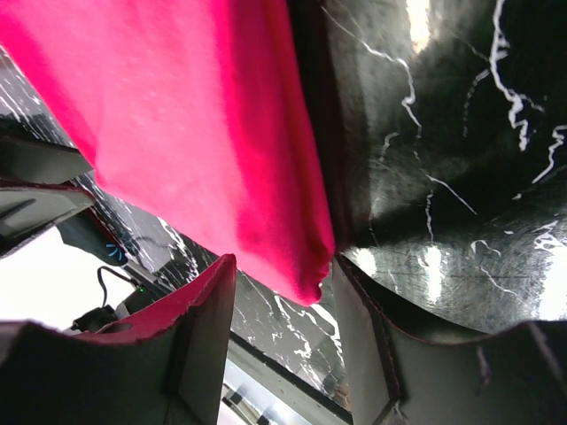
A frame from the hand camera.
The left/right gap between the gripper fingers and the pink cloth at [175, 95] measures 1.6 in left.
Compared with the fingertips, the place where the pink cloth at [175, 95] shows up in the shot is higher.
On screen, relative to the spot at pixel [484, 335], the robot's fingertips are higher.
